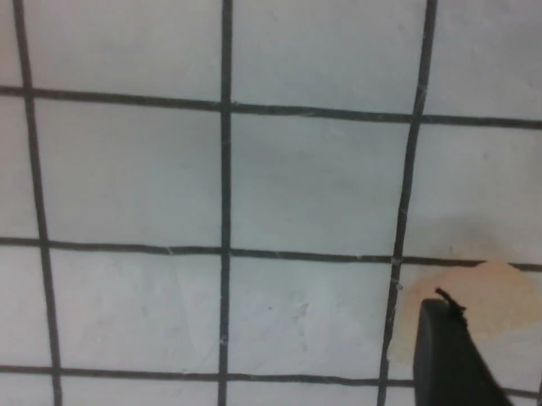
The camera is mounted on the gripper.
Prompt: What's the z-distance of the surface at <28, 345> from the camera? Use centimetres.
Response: Approximately 15.2 cm.

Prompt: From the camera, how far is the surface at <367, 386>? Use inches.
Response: Approximately 6.0 in.

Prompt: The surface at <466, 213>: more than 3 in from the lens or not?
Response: Yes.

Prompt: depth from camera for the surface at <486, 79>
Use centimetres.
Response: Approximately 12.9 cm.

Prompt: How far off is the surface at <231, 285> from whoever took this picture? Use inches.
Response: Approximately 5.7 in.

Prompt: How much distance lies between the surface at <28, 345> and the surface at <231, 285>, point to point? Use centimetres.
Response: Approximately 6.1 cm.

